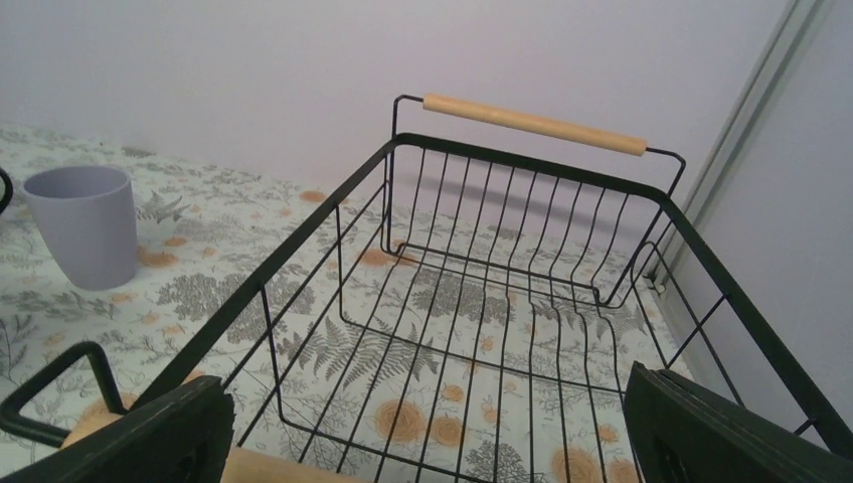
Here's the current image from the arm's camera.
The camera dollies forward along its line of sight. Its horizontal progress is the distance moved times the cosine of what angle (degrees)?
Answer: Approx. 31°.
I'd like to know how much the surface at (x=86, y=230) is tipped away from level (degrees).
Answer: Approx. 82°.
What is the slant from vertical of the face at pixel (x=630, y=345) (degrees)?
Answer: Approx. 90°.
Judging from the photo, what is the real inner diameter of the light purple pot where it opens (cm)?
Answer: Approx. 7 cm.
